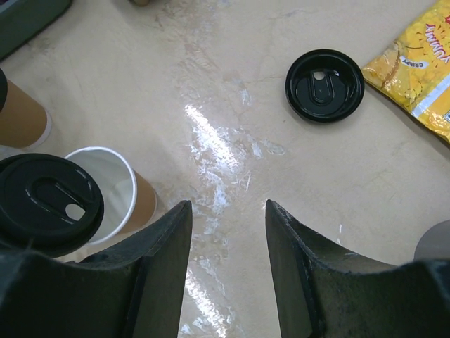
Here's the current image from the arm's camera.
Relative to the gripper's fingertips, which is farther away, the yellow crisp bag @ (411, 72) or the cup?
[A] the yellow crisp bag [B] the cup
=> A
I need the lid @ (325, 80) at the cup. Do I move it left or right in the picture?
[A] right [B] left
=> B
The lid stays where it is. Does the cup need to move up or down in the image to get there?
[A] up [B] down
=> A
